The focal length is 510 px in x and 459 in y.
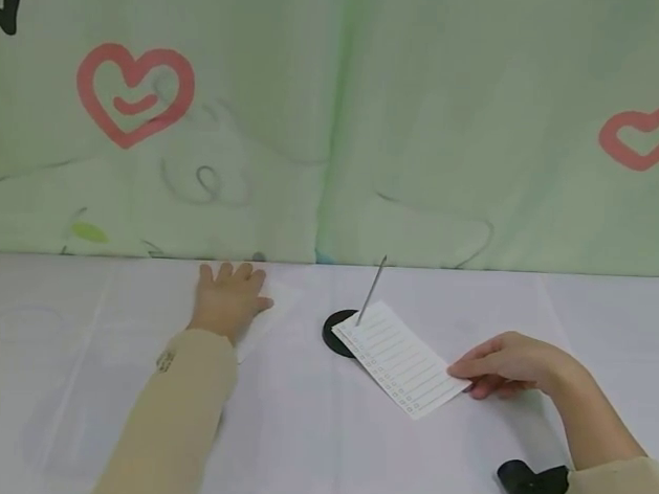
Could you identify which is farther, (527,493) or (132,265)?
(132,265)

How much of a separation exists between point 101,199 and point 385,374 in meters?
0.390

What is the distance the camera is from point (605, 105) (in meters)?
0.564

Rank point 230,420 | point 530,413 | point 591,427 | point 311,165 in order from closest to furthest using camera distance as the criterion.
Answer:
point 591,427 < point 230,420 < point 530,413 < point 311,165

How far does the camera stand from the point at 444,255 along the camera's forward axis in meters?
0.676

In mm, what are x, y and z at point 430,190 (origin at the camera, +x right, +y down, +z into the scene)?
(110, -68, 602)

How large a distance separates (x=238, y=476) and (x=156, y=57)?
447 millimetres

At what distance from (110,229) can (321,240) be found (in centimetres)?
26.1

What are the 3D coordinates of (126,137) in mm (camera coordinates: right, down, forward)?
(-218, -131, 540)

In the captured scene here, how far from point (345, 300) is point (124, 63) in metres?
0.365

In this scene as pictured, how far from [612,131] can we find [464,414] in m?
0.346

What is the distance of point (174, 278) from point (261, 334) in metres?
0.151

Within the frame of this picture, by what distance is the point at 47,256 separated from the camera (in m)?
0.626

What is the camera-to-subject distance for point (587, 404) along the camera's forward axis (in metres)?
0.426

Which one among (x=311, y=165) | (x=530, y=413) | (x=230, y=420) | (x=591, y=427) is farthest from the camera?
(x=311, y=165)

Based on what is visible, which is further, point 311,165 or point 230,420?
point 311,165

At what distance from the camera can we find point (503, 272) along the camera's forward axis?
68.8 cm

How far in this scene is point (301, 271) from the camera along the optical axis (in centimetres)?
65.4

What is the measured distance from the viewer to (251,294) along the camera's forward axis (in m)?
0.572

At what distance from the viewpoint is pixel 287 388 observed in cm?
50.8

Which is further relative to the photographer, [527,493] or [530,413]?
[530,413]

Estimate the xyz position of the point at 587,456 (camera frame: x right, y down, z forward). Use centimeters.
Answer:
(20.1, 18.4, 41.9)

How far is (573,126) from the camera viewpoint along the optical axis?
1.875 ft
